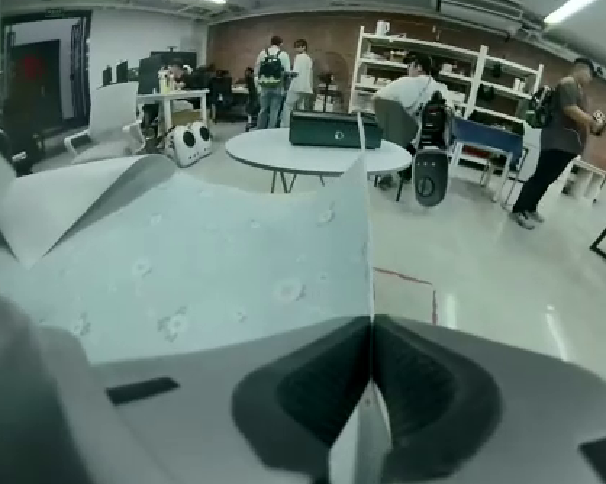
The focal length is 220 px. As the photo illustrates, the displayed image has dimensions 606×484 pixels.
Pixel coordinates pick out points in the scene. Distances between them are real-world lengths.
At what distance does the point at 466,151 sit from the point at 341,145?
3809 mm

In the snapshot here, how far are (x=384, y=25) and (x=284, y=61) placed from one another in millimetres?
1719

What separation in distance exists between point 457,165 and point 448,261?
104.98 inches

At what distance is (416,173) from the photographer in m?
1.390

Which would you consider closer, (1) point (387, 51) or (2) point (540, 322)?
(2) point (540, 322)

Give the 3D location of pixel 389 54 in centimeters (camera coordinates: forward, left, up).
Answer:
(258.2, -121.1, 307.0)

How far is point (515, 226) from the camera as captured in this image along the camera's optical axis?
4.505 ft

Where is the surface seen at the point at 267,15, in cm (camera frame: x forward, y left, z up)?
(349.6, 121.1, 486.1)

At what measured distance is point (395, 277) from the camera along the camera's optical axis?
108.3 centimetres

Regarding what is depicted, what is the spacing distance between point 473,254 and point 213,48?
7.068 metres

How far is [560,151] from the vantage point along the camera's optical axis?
833 millimetres

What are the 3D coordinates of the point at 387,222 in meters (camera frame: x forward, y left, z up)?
(1.486, -0.603, 0.133)

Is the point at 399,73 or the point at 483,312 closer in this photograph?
the point at 483,312

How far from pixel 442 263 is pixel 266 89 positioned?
3142 millimetres

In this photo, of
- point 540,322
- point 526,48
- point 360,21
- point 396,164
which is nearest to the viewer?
point 396,164

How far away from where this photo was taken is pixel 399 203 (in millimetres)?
1706

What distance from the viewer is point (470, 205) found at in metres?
1.708

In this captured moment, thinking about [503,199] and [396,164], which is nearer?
[396,164]

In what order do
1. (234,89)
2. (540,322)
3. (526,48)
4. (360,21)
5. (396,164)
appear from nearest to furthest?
(396,164) < (540,322) < (526,48) < (360,21) < (234,89)

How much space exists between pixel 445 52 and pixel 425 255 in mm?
3458

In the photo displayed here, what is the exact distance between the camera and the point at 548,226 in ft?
4.343

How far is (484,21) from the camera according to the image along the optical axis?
1.515m

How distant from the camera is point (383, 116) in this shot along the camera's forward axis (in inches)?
55.04
